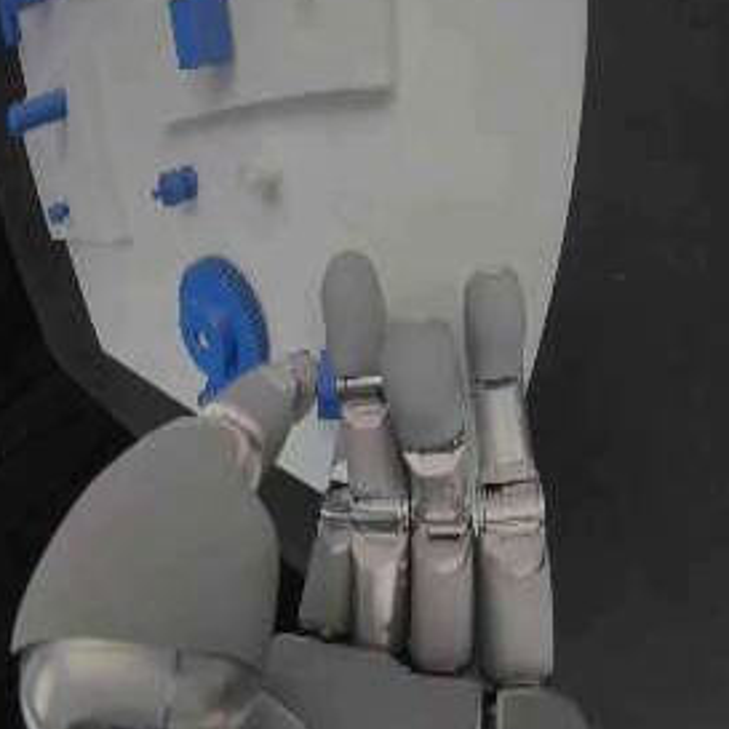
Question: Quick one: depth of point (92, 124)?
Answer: about 162 mm

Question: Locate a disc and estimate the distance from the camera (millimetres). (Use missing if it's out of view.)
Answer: (217, 311), 169 mm

